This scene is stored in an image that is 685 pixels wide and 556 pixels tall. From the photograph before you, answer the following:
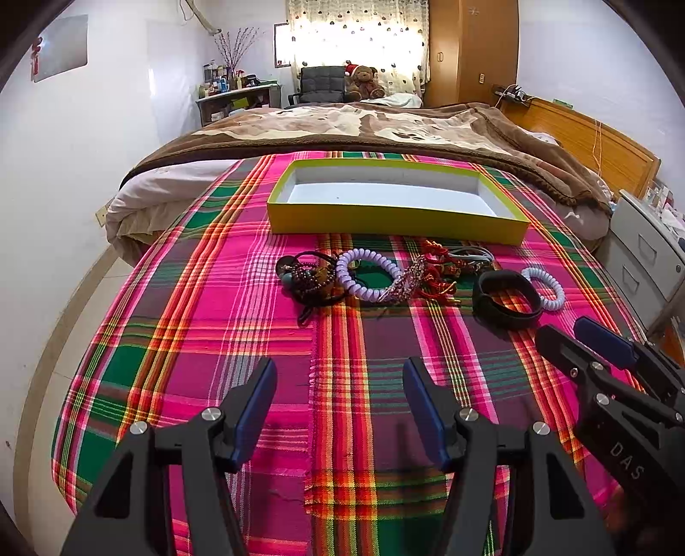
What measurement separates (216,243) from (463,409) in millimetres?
259

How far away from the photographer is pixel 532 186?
1.808 feet

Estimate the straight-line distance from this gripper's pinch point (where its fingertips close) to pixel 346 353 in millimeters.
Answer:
32

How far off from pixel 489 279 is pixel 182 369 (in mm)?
238

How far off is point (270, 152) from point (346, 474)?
26.11 inches

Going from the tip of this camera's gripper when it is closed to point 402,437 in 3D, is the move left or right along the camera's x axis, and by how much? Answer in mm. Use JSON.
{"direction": "right", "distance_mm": 35}

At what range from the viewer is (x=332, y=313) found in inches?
7.27

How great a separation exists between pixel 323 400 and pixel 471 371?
0.314ft

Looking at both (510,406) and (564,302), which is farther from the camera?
(564,302)

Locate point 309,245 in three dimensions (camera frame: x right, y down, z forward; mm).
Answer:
(-27, -45, 241)

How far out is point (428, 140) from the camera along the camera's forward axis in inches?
33.39

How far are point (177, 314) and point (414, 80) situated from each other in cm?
287.3

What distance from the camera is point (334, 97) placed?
1922 mm

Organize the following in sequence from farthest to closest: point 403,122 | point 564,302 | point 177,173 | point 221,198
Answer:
point 403,122, point 177,173, point 221,198, point 564,302

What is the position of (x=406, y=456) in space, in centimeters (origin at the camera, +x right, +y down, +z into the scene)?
(3.5, 8.4, 11.5)

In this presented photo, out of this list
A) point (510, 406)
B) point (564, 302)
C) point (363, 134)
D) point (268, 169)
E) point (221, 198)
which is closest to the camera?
point (510, 406)

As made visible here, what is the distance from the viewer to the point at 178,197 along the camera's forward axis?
54.8cm

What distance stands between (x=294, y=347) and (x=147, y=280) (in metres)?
0.170

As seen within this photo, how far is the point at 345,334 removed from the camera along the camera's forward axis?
0.567 ft

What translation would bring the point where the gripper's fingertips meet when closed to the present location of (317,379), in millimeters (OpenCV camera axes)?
(-12, 15, 19)

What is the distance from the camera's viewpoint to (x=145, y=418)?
119 millimetres

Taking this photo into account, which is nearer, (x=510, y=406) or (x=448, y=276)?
(x=510, y=406)

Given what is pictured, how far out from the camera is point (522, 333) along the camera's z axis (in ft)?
0.552

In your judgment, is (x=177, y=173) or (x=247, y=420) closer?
(x=247, y=420)

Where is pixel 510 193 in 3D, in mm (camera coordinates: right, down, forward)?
(299, -175, 359)

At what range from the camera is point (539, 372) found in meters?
0.142

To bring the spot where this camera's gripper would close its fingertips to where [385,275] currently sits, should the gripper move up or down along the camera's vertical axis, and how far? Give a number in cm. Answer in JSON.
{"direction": "up", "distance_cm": 5.0}
